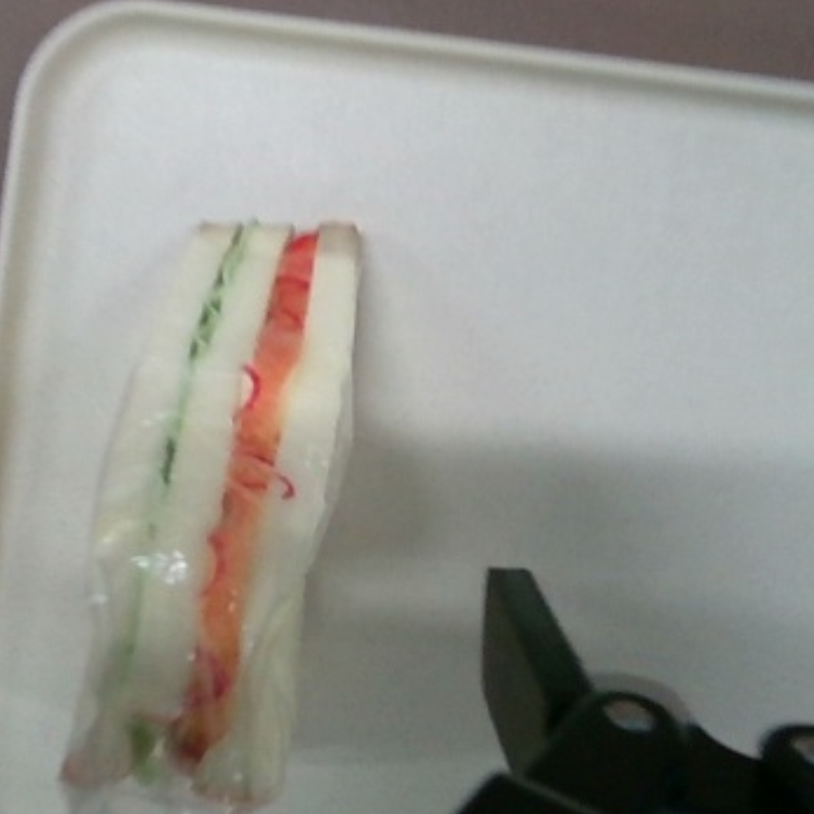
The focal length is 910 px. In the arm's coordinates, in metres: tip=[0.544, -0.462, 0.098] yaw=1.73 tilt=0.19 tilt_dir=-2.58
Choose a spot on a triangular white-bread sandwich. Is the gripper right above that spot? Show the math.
Triangular white-bread sandwich: pixel (231, 442)
Going straight down, the gripper lands at: (244, 552)
Error right in the picture ≈ -0.006 m
Error up in the picture ≈ 0.019 m
Picture right, in the arm's axes = (cos(yaw), sin(yaw)) = (cos(1.73), sin(1.73)) = (-0.159, 0.987)
Picture up, in the arm's axes = (-sin(yaw), cos(yaw)) = (-0.987, -0.159)
Move = error right × picture right + error up × picture up = -0.006 × (-0.159, 0.987) + 0.019 × (-0.987, -0.159) = (-0.018, -0.009) m
Goal = tip + move = (0.544, -0.462) + (-0.018, -0.009) = (0.526, -0.471) m
Distance to move = √((-0.018)² + (-0.009)²) = 0.02012 m
Lined up (within 0.02 m)? 0.02012 ≥ 0.02, so no
